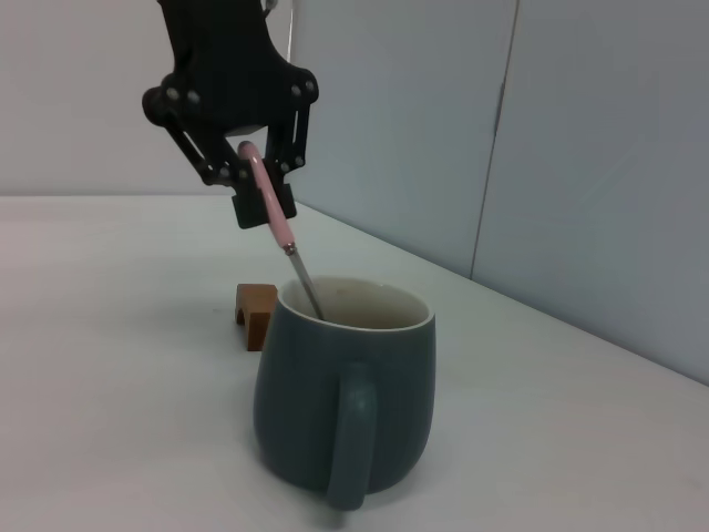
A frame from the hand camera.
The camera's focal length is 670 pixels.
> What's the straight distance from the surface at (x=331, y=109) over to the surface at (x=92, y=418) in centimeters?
63
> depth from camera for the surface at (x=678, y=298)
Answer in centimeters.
55
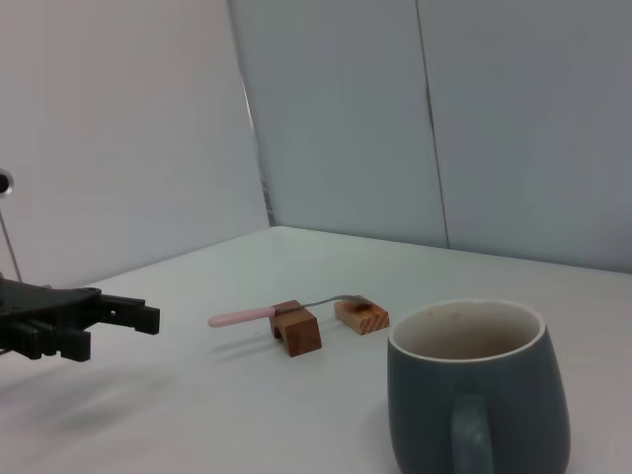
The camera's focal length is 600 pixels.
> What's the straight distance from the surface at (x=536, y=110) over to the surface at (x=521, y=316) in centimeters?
35
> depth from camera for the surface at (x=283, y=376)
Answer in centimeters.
49
